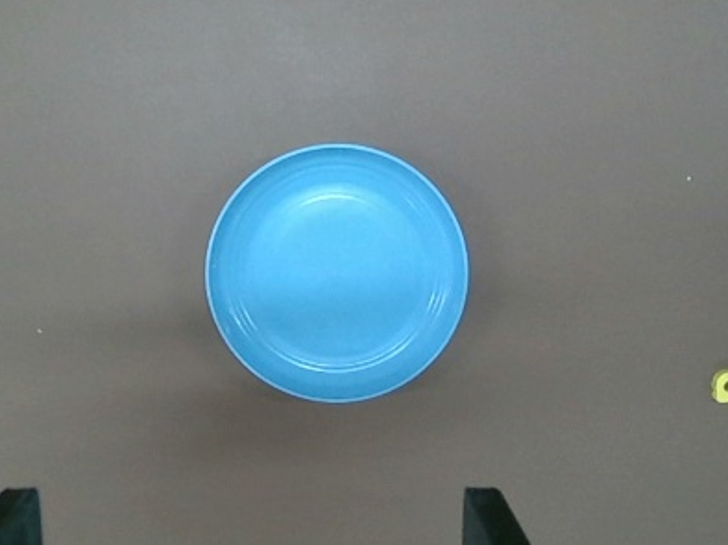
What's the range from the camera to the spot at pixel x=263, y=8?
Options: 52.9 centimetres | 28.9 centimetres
52.9 centimetres
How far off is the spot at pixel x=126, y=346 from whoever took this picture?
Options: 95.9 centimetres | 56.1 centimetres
56.1 centimetres
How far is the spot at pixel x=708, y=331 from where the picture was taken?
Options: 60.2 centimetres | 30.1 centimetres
60.2 centimetres
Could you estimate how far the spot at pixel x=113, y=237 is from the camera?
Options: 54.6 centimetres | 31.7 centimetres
54.6 centimetres
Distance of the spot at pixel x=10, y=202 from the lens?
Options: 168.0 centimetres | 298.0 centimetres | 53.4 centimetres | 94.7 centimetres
53.4 centimetres
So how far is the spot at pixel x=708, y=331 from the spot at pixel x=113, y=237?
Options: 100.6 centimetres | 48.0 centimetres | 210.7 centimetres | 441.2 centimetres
48.0 centimetres
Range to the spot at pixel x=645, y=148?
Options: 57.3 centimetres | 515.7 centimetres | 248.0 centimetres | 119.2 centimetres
57.3 centimetres
